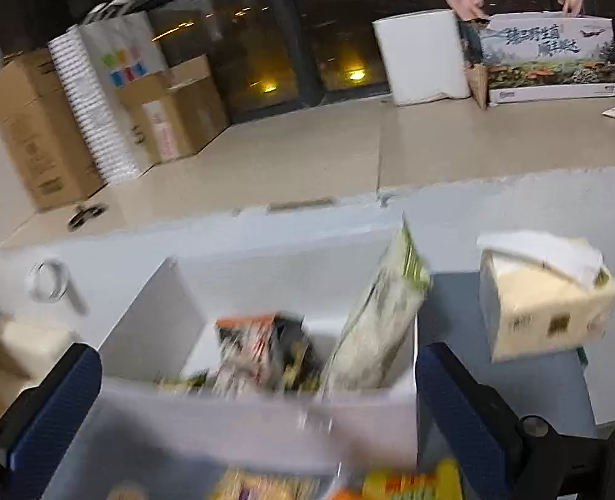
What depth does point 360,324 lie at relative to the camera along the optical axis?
297 millimetres

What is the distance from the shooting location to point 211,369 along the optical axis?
42.6 cm

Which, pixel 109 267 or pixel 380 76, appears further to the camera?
pixel 380 76

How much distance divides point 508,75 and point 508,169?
295 millimetres

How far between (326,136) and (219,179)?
20.7 centimetres

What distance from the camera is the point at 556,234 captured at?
1.308 feet

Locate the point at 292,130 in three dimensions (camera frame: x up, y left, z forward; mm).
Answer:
(248, 27, 764)

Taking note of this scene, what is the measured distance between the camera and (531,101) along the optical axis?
0.572 metres

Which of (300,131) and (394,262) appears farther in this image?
(300,131)

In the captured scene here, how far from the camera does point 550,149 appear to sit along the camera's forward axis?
16.09 inches

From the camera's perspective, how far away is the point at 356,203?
444 millimetres

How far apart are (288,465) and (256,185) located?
15.19 inches

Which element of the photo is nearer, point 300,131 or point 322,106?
point 300,131

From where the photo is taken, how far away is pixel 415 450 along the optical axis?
0.251m

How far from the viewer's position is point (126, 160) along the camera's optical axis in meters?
0.784

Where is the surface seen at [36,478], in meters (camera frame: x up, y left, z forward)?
(-0.052, 0.058, 0.057)

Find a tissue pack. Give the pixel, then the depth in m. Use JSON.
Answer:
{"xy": [546, 299], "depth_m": 0.290}

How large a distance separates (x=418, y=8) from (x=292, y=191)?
2.013 feet
